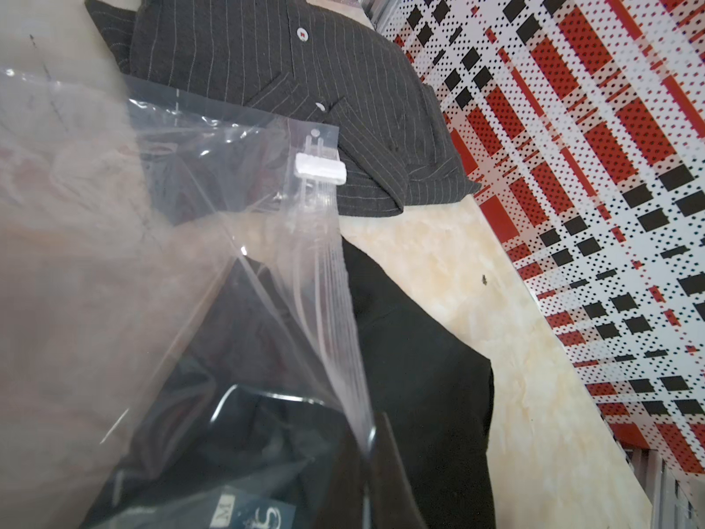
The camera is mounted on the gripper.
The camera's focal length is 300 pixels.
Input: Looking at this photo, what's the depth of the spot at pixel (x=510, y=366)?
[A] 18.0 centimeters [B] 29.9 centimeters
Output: B
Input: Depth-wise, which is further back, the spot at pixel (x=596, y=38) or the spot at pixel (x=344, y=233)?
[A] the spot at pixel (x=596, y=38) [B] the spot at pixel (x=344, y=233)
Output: A
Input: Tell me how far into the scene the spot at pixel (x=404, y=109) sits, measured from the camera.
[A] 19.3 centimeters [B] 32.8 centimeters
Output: B
